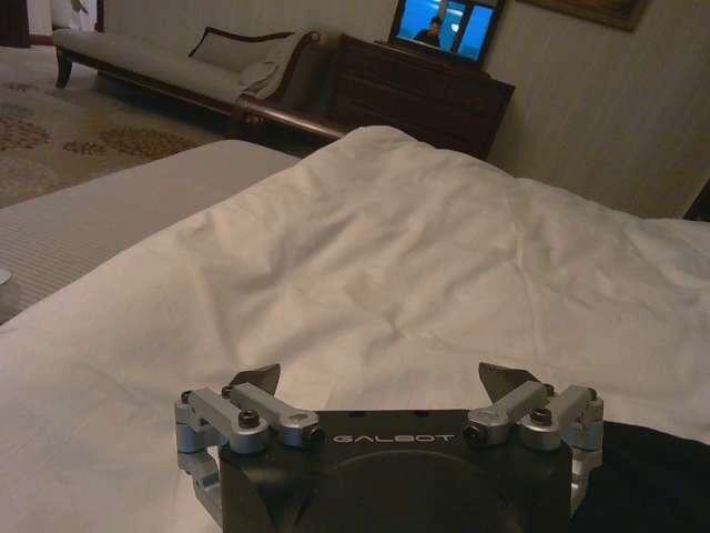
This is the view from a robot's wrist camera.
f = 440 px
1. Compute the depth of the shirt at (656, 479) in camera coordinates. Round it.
0.4 m
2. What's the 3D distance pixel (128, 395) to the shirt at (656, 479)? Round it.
0.4 m
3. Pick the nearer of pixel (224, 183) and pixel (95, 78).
Pixel (224, 183)
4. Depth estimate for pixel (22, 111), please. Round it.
2.4 m
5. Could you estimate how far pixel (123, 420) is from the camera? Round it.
0.3 m
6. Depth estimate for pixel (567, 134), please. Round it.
3.2 m
